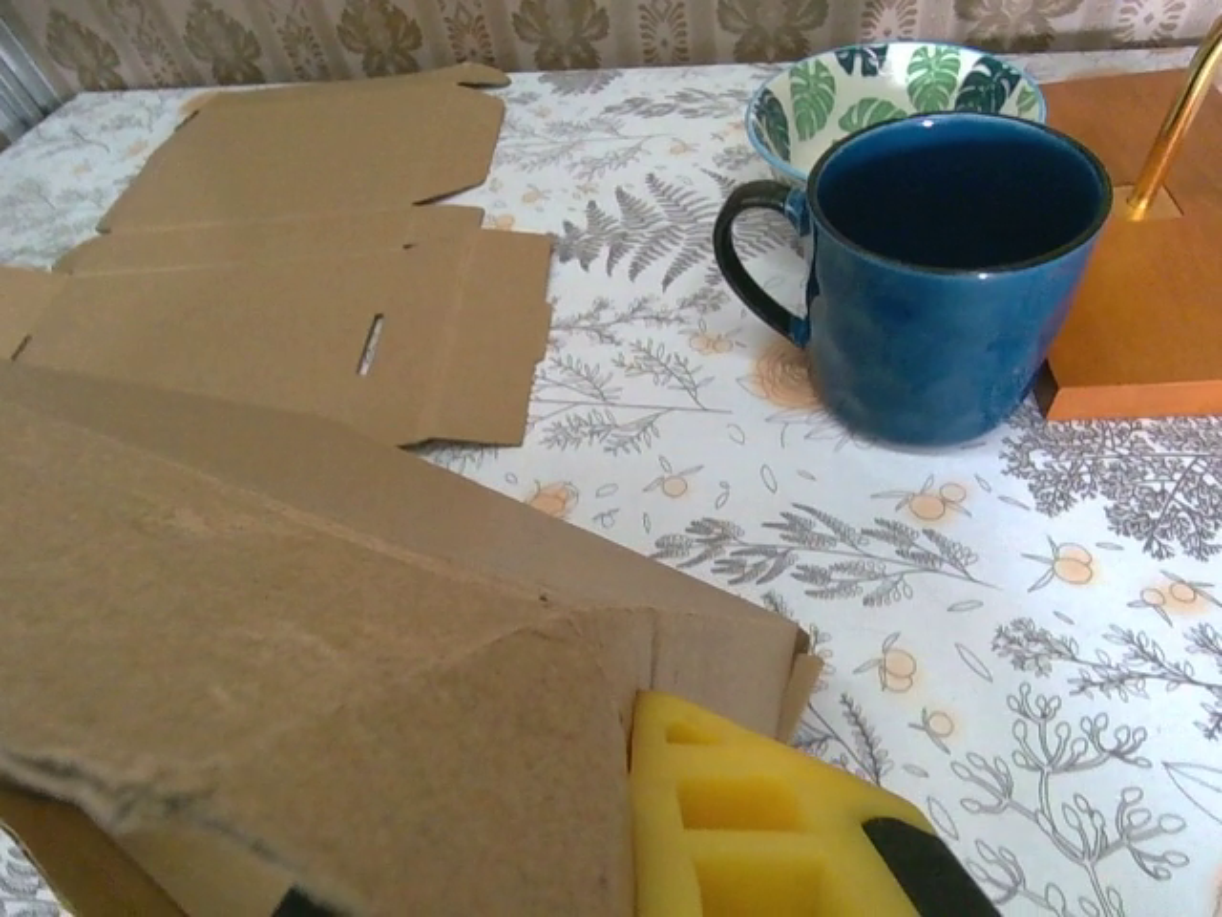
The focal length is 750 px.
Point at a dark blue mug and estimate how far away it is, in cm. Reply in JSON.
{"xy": [951, 224], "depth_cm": 27.2}
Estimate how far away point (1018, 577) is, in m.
0.24
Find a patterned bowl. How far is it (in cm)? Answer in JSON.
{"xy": [833, 94], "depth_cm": 36.2}
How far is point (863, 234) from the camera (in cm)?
27.5
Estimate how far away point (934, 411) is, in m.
0.25
